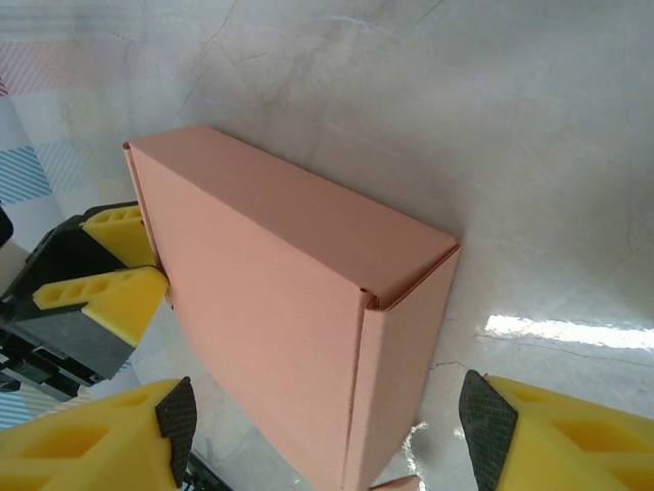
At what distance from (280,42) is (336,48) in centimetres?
3.0

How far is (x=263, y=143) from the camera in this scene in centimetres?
18.1

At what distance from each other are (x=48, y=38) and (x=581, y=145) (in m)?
0.446

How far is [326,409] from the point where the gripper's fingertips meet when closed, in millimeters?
54

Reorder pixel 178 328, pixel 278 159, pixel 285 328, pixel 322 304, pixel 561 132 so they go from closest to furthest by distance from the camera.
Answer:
1. pixel 561 132
2. pixel 322 304
3. pixel 285 328
4. pixel 278 159
5. pixel 178 328

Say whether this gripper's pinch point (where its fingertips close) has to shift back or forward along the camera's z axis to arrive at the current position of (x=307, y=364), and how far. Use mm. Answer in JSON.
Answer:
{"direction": "forward", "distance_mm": 46}

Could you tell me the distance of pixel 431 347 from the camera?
0.144 meters

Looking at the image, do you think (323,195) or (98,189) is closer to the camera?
(323,195)

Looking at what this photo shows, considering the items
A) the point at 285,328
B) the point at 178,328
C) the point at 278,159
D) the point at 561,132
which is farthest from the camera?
the point at 178,328

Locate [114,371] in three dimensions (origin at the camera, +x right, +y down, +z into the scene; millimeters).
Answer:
(-116, 70, 222)

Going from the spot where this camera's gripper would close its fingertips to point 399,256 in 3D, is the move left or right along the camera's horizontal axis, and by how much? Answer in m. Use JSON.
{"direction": "right", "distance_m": 0.020}

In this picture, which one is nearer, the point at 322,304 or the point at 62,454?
the point at 62,454

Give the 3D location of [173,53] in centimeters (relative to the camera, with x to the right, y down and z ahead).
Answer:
(-7.9, -10.2, 21.0)

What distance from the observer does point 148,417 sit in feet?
0.234

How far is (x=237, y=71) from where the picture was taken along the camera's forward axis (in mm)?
175

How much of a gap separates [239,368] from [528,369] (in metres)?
0.131

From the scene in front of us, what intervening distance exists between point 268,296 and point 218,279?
3.8 cm

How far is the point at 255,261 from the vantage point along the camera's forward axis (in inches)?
5.40

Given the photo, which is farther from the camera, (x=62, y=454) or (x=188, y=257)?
(x=188, y=257)

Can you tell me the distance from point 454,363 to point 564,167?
0.079 meters

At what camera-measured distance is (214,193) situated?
0.142 m

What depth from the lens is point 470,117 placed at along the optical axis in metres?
0.108

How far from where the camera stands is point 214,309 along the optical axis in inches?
7.43

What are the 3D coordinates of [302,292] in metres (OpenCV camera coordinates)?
(-0.006, 0.014, 0.122)

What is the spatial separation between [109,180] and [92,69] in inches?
4.30

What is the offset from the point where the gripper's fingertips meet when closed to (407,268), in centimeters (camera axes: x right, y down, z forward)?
(2.1, -2.9, 1.6)

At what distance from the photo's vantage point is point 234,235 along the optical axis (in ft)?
0.463
